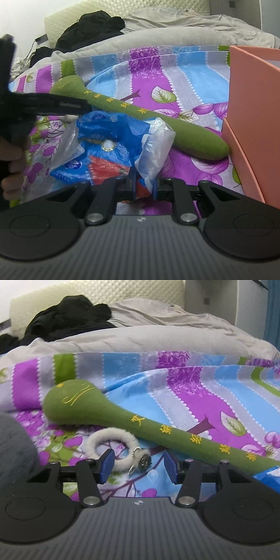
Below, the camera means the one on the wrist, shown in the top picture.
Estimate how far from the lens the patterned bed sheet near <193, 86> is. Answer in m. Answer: 0.288 meters.
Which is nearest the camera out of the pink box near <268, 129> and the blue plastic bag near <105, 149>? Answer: The pink box.
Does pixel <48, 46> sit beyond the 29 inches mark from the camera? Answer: Yes.
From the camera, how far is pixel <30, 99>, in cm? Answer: 12.7 centimeters.
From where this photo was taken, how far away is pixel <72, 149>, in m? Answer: 0.145 meters.
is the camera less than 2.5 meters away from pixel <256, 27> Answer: Yes.
